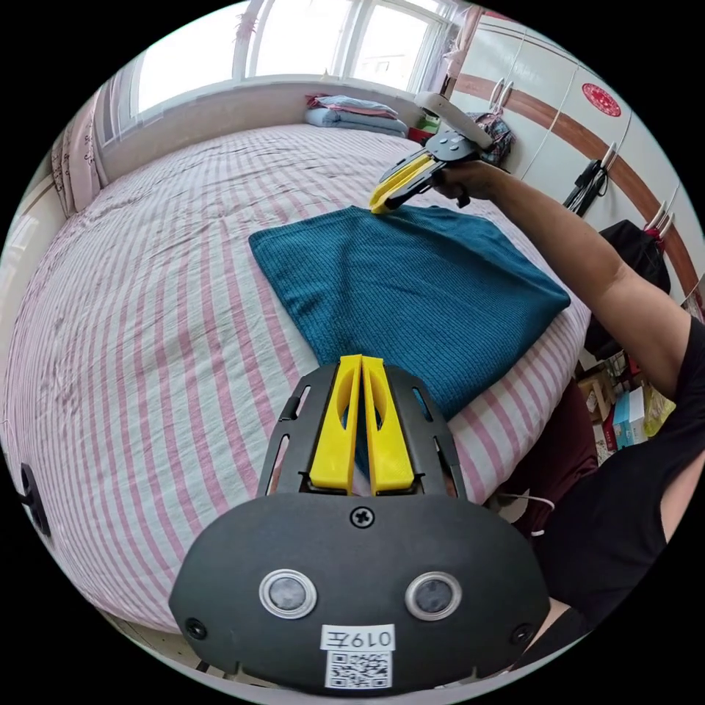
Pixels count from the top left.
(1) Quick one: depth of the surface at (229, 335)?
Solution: 21.6 cm.
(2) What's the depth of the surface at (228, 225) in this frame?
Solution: 30.2 cm.
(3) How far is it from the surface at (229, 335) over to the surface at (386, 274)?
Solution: 22.0 cm.
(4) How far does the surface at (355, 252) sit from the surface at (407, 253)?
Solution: 8.2 cm.
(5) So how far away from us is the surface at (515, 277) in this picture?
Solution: 31.8 cm.
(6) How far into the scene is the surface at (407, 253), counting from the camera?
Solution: 29.4 cm.
